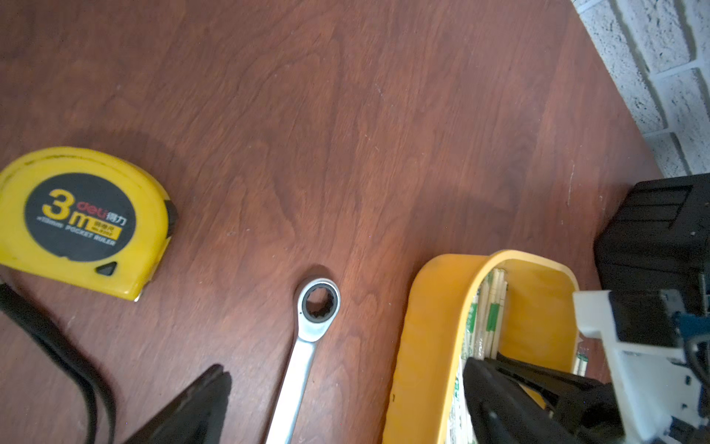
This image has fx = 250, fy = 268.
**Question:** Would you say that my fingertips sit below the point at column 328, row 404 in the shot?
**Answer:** nope

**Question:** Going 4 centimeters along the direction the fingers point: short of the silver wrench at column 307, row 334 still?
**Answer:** yep

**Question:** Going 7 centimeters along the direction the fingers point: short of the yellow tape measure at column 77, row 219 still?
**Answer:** nope

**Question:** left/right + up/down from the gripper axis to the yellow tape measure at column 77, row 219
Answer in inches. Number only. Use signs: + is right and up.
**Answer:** [-4.4, 1.7]

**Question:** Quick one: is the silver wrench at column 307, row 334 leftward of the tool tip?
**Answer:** yep

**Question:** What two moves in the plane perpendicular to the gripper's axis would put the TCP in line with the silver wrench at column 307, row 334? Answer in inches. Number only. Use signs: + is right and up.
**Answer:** [-1.1, -1.9]

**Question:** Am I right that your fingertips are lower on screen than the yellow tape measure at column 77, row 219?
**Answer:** yep

